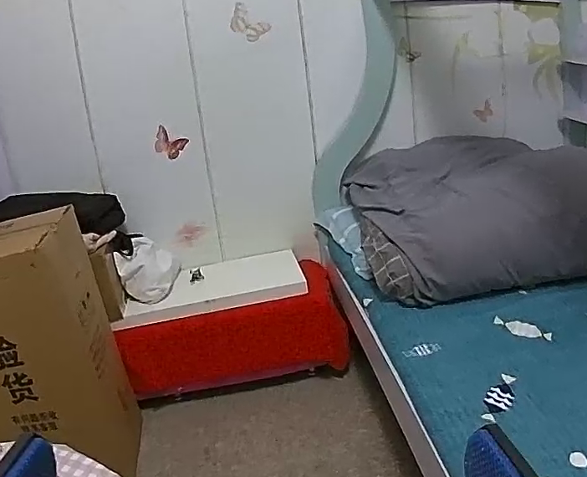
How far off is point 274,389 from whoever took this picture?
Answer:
183.7 centimeters
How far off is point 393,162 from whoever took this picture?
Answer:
178.7 centimeters
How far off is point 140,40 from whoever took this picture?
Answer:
168.4 centimeters
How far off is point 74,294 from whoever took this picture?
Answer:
131.2 centimeters
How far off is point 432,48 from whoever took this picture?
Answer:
184.9 centimeters
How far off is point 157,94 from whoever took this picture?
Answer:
176.2 centimeters
